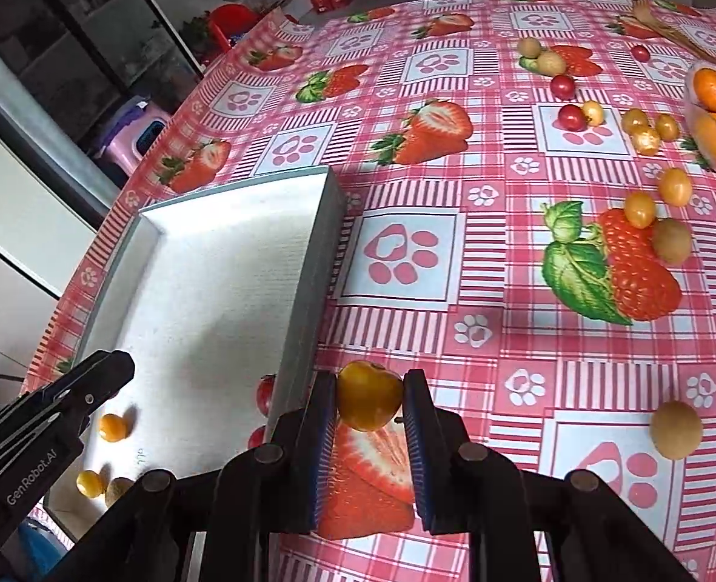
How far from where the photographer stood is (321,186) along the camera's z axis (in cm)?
24.9

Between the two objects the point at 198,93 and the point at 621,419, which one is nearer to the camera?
the point at 621,419

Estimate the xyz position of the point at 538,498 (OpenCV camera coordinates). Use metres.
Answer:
(0.037, 0.043, 0.062)

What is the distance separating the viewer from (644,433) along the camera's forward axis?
0.12m

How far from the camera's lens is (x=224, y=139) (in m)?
0.40

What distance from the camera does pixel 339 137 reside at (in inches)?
12.33

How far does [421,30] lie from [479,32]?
8.4 cm

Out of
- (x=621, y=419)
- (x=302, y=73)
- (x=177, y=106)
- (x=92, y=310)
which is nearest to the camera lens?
(x=621, y=419)

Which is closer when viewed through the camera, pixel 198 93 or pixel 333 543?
pixel 333 543

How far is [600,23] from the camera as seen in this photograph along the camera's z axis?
0.30 m

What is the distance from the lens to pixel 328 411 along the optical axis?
96 millimetres

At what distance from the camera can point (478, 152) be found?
24.7 centimetres

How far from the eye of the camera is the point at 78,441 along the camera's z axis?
11.5 centimetres

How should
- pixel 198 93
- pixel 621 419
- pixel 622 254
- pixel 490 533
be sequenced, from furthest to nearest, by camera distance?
pixel 198 93 > pixel 622 254 > pixel 621 419 > pixel 490 533

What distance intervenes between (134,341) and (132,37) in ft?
6.25

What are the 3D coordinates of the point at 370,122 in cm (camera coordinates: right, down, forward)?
(1.0, -15.1, 31.1)

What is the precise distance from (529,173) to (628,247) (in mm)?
83

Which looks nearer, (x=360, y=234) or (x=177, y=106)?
(x=360, y=234)

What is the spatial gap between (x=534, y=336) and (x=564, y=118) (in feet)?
0.55

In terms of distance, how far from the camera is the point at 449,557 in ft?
0.43

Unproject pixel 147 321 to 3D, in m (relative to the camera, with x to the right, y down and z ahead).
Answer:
(-0.174, 0.025, 0.273)

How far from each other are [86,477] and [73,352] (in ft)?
0.42

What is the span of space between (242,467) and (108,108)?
6.136 feet
